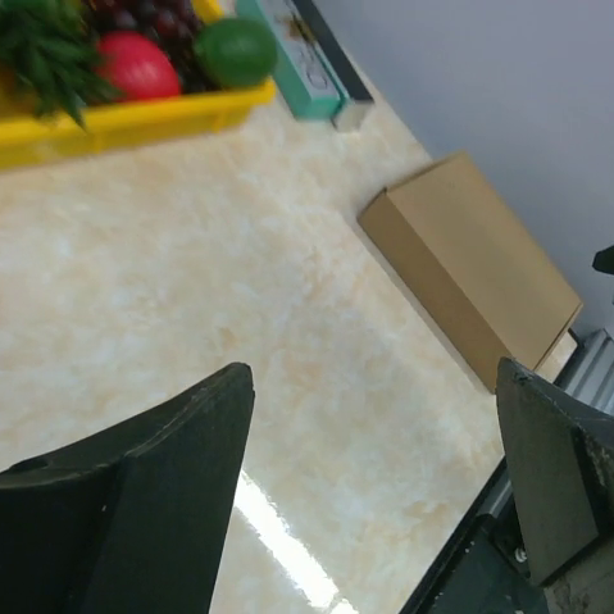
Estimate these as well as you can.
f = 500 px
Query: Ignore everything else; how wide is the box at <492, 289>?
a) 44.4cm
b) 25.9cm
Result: b)
